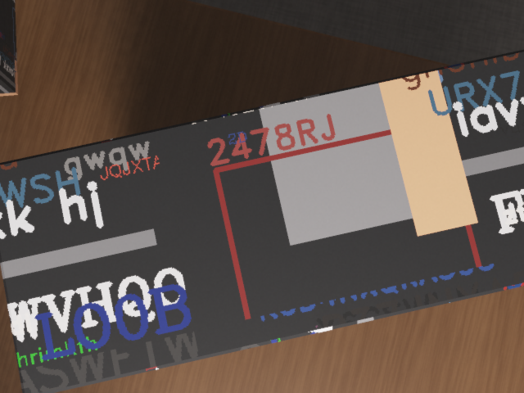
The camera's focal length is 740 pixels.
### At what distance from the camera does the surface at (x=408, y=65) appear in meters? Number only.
0.409

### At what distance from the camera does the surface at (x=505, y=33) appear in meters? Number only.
1.190

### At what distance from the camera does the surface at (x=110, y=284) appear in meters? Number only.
0.183

